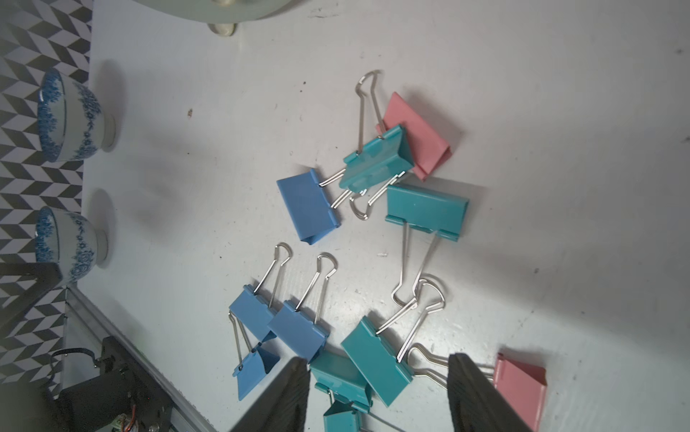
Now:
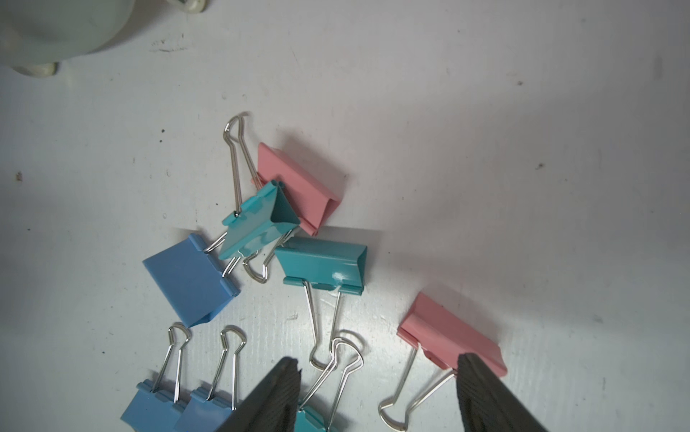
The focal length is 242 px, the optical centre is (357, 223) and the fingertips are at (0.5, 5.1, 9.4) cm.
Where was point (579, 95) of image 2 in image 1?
out of view
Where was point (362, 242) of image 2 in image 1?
[465, 195]
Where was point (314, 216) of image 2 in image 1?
[427, 162]
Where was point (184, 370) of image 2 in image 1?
[280, 284]
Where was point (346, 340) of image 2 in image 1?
[431, 282]
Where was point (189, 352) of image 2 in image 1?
[287, 269]
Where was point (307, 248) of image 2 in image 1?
[416, 190]
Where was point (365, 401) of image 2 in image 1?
[437, 344]
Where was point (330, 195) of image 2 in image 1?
[447, 145]
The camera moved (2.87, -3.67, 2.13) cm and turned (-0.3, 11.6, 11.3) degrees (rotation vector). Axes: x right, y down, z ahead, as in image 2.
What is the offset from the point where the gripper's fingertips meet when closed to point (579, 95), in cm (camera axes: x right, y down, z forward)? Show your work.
Match in image 1: out of view, so can't triangulate
Depth by eye ≈ 11.0 cm
Right of the camera ≈ 10.1 cm
Down from the camera ≈ -5.5 cm
From the fingertips = (right, down, depth) - fingertips = (10.1, -5.5, 11.0) - (0.5, 5.1, 9.4) = (9.6, -10.6, 1.6) cm
Between the fingers? no
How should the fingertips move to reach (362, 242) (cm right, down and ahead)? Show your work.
Match in image 1: (465, 195)
Lens distortion: small
Without the rotation = (465, 195) rotated by (0.3, -11.6, -11.3) degrees = (404, 181)
Disparity in y = 181 - 242 = -61 px
Pixels from centre = 181 - 223 = -42 px
Depth = (focal length · move down - pixels from centre · move ahead) / disparity = (242 · (-3.67) - (-42) · 2.13) / (-61) = (-888.14 - (-89.46)) / (-61) = -798.68 / (-61) = 13.1 cm
Right of the camera = (x - centre x) · depth / focal length = (362 - 357) · 13.1 / 242 = 0.3 cm
Down from the camera = (y - centre y) · depth / focal length = (242 - 223) · 13.1 / 242 = 1.0 cm
From the fingertips = (right, down, depth) - fingertips = (0.3, 1.0, 13.1) - (0.5, 5.1, 9.4) = (-0.2, -4.1, 3.7) cm
Between the fingers? no
